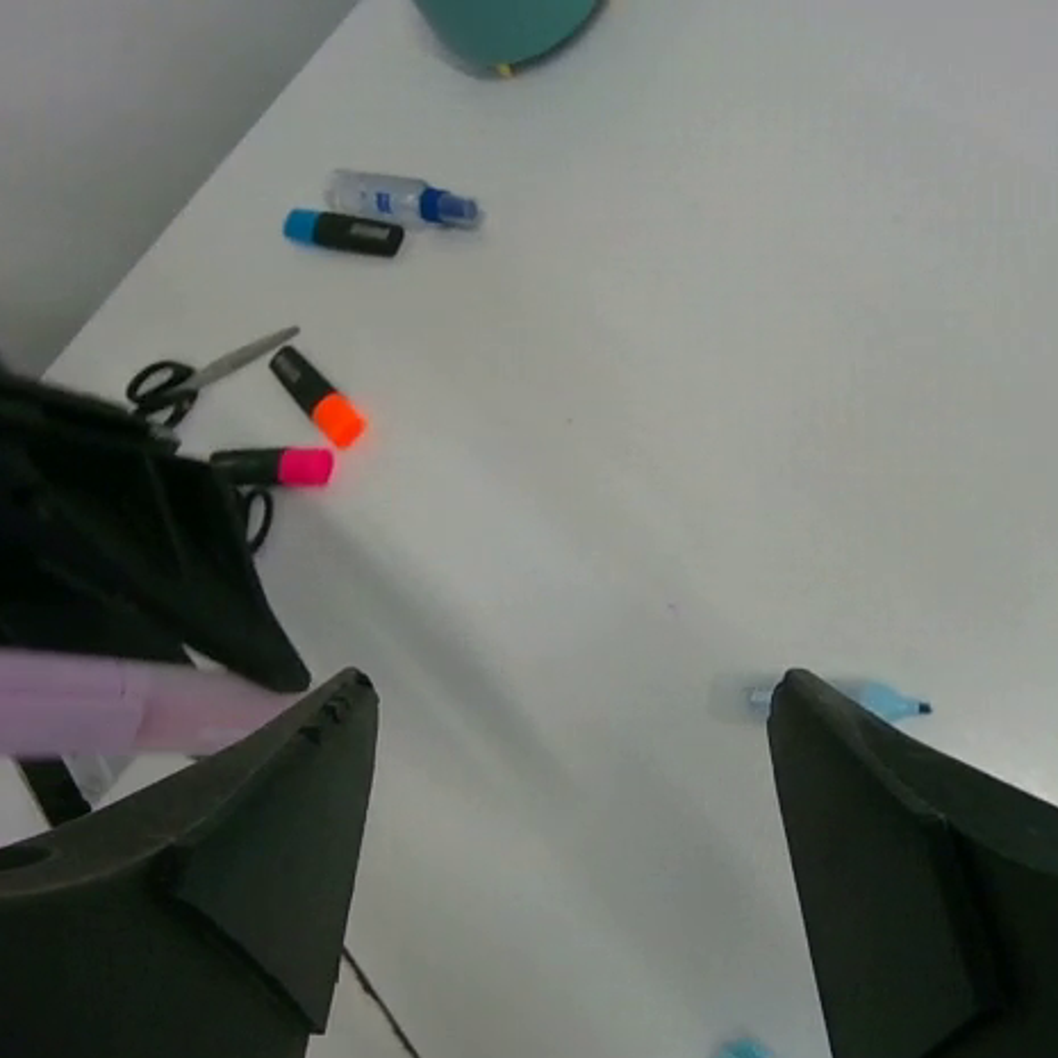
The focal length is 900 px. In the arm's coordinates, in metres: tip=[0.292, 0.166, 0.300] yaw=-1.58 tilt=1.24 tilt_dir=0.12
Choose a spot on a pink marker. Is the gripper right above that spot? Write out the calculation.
Pink marker: at (14, 704)
Where the gripper would land: (820, 823)
Error right in the picture ≈ -0.124 m
Error up in the picture ≈ 0.008 m
Picture right, in the arm's axes = (cos(yaw), sin(yaw)) = (cos(-1.58), sin(-1.58)) = (-0.009, -1.000)
Picture up, in the arm's axes = (-sin(yaw), cos(yaw)) = (1.000, -0.009)
Move = error right × picture right + error up × picture up = -0.124 × (-0.009, -1.000) + 0.008 × (1.000, -0.009) = (0.009, 0.124) m
Goal = tip + move = (0.292, 0.166) + (0.009, 0.124) = (0.301, 0.290) m
Distance to move = √(0.009² + 0.124²) = 0.124 m
Lined up (within 0.02 m)? 0.124 ≥ 0.02, so no
